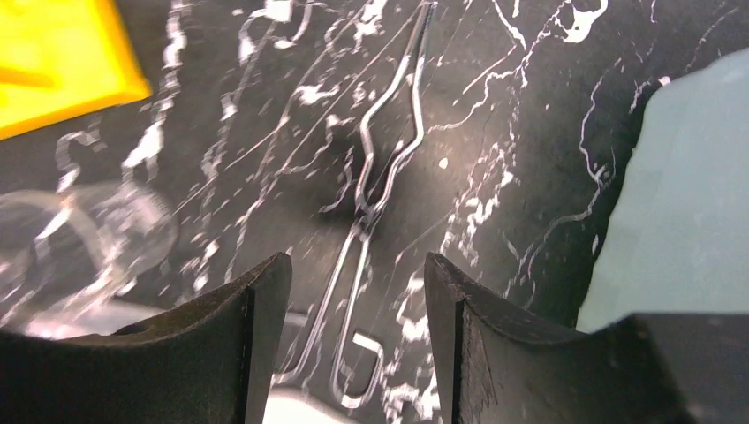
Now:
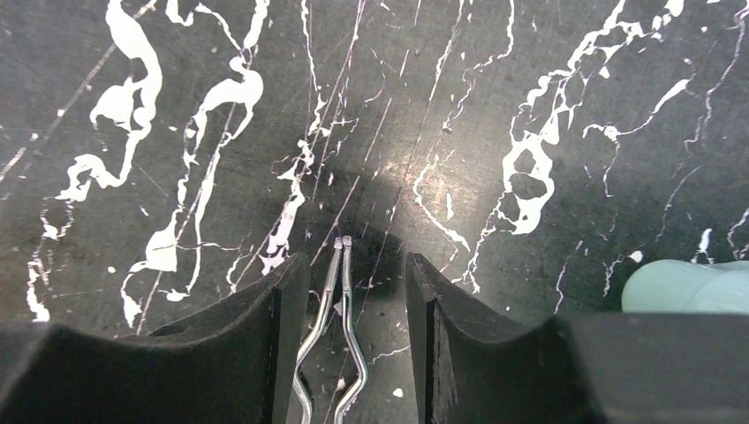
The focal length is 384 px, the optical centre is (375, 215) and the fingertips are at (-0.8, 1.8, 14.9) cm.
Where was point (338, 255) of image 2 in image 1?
[419, 29]
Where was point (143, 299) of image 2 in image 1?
[257, 42]
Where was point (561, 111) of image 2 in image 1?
out of view
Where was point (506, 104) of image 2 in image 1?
out of view
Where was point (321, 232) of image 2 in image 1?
[409, 10]
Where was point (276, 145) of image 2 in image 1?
out of view
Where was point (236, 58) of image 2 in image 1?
out of view
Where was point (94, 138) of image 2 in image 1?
out of view
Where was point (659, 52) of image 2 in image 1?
out of view
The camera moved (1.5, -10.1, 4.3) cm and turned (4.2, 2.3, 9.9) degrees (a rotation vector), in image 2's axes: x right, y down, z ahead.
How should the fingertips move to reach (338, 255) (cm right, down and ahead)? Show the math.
Same point in image 1: (419, 29)
Lens distortion: small
With the camera's turn undone = (419, 29) rotated by (-4.2, -2.3, -9.9) degrees = (373, 60)
Parallax in y = 60 - 255 = -195 px
Pixels from centre = 60 - 215 = -155 px
Depth = (focal length · move down - pixels from centre · move ahead) / parallax = (384 · (-10.1) - (-155) · 4.3) / (-195) = (-3878.4 - (-666.5)) / (-195) = -3211.9 / (-195) = 16.5 cm
Right of the camera = (x - centre x) · depth / focal length = (338 - 375) · 16.5 / 384 = -1.6 cm
Down from the camera = (y - centre y) · depth / focal length = (255 - 215) · 16.5 / 384 = 1.7 cm
Offset = (right, down, depth) - fingertips = (-1.6, 1.7, 16.5) - (-0.8, 1.8, 14.9) = (-0.8, -0.1, 1.6) cm
Between the fingers? maybe
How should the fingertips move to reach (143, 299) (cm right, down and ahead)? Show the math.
Same point in image 1: (257, 42)
Lens distortion: small
With the camera's turn undone = (257, 42) rotated by (-4.2, -2.3, -9.9) degrees = (218, 96)
Parallax in y = 96 - 299 = -203 px
Pixels from centre = 96 - 215 = -119 px
Depth = (focal length · move down - pixels from centre · move ahead) / parallax = (384 · (-10.1) - (-119) · 4.3) / (-203) = (-3878.4 - (-511.7)) / (-203) = -3366.7 / (-203) = 16.6 cm
Right of the camera = (x - centre x) · depth / focal length = (143 - 375) · 16.6 / 384 = -10.0 cm
Down from the camera = (y - centre y) · depth / focal length = (299 - 215) · 16.6 / 384 = 3.6 cm
Offset = (right, down, depth) - fingertips = (-10.0, 3.6, 16.6) - (-0.8, 1.8, 14.9) = (-9.2, 1.8, 1.7) cm
Between the fingers? no
